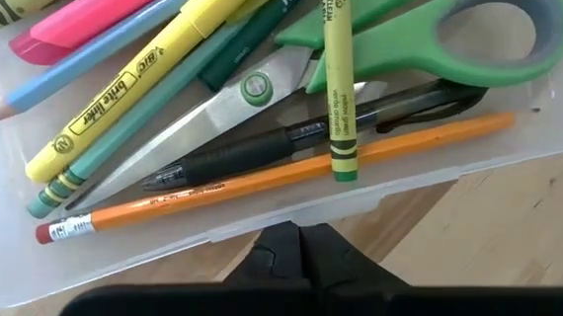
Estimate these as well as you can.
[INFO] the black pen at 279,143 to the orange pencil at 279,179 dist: 12 mm
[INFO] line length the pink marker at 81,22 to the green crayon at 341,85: 86 mm
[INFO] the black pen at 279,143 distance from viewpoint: 109 mm
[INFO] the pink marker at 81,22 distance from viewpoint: 102 mm
